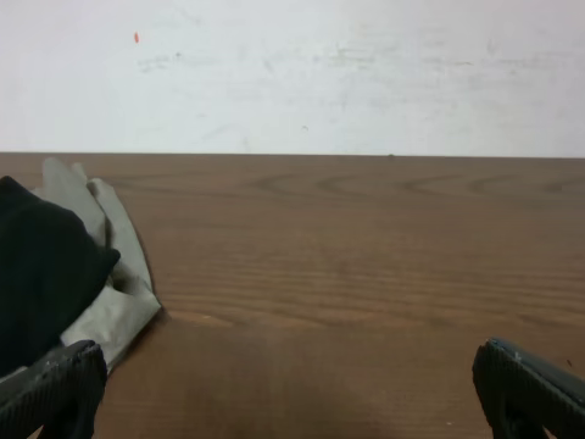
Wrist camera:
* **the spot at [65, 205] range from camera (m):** 0.364
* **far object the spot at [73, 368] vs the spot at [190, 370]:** spot at [190, 370]
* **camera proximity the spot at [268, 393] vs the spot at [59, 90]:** spot at [268, 393]
